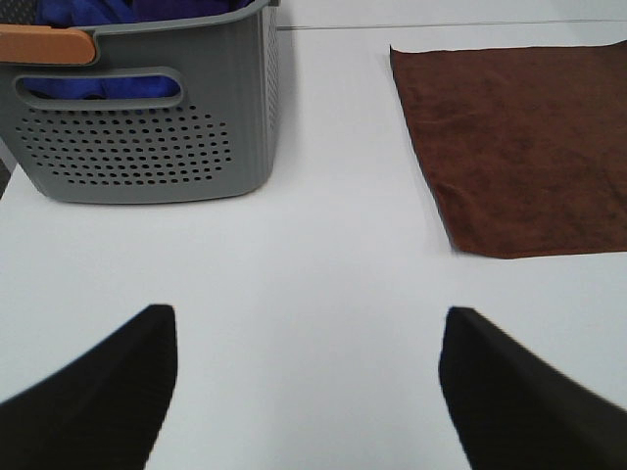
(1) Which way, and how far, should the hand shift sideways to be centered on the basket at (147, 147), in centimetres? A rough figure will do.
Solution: 13 centimetres left.
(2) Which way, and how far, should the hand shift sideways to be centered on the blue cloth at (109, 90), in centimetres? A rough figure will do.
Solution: 16 centimetres left.
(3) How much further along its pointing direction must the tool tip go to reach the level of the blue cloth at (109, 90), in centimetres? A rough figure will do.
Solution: 30 centimetres.
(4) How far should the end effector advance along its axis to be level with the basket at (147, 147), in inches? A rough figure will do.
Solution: 12 inches.
